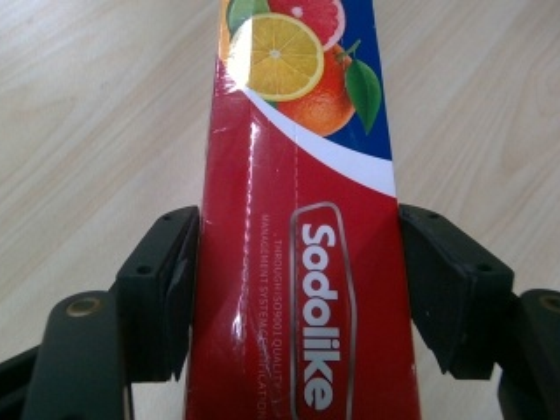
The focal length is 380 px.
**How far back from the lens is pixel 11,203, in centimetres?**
14.5 centimetres

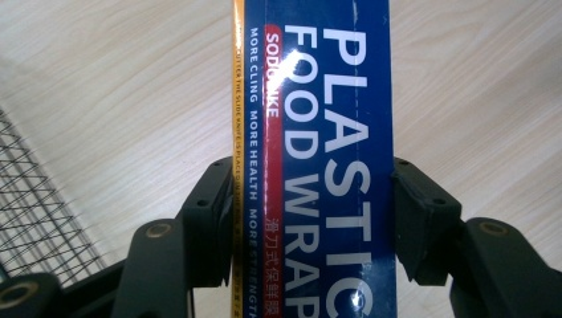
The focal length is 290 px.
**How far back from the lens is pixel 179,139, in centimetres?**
24.1 centimetres

